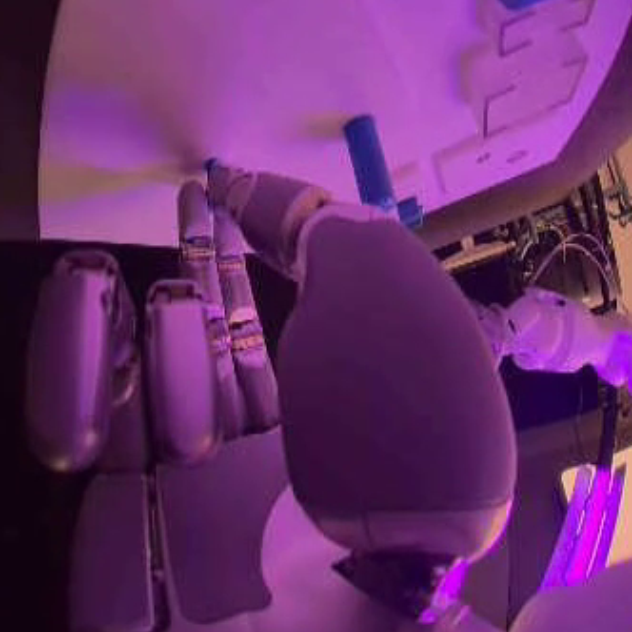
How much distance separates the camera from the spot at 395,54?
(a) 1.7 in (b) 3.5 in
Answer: b
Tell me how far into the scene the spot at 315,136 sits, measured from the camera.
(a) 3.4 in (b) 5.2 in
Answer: b
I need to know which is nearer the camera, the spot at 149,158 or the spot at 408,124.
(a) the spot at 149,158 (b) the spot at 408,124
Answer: a
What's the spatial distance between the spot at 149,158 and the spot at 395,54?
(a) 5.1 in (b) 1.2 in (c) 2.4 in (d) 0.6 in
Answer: a
